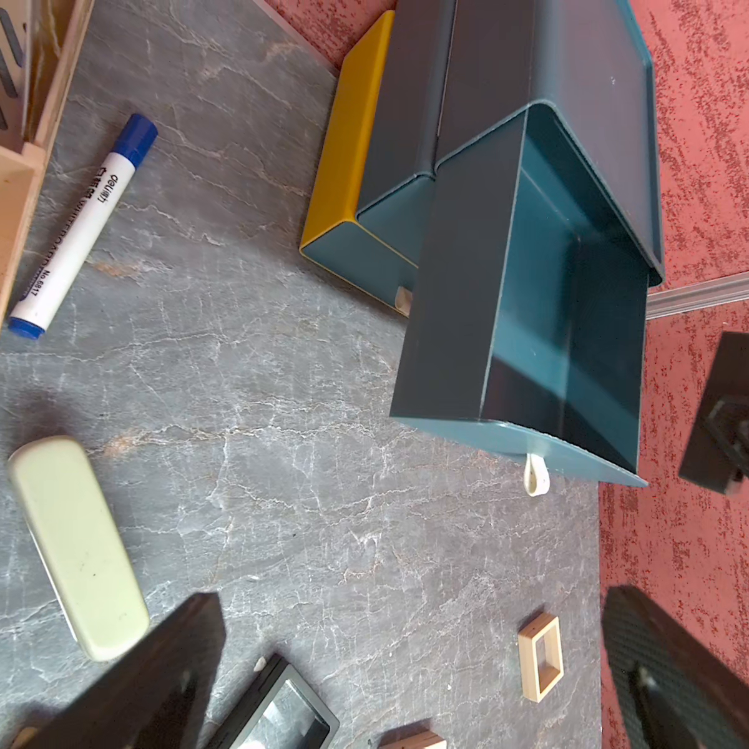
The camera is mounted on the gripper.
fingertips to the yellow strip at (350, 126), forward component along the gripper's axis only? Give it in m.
0.326 m

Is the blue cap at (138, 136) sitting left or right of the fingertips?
left

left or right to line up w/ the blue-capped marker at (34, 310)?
left

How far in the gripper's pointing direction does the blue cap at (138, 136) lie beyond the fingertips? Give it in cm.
23.2 cm

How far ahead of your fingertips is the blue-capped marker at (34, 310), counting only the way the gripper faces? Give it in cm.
14.4 cm

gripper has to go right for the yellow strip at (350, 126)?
no

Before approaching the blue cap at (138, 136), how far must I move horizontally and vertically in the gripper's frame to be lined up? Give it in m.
0.171 m left; 0.092 m up

